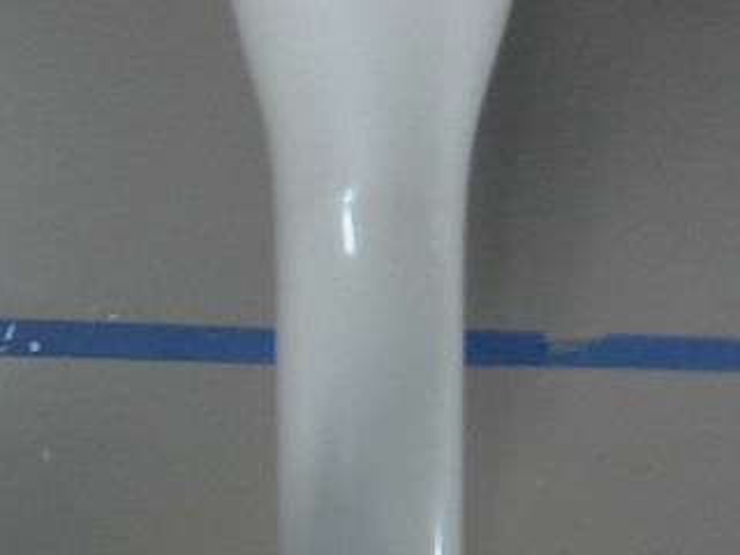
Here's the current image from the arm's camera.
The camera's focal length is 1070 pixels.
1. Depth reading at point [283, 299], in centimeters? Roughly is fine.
Its depth is about 14 cm.
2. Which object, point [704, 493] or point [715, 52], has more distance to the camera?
The more distant is point [704, 493].
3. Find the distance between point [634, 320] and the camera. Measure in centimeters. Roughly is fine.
I'd estimate 29 cm.
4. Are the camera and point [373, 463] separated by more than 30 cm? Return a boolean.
False
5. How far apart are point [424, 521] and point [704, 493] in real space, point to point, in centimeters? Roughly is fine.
Looks like 20 cm.
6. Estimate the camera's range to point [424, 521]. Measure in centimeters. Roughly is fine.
About 13 cm.
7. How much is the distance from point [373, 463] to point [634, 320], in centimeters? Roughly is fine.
Approximately 17 cm.
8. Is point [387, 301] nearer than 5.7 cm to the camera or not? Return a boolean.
False
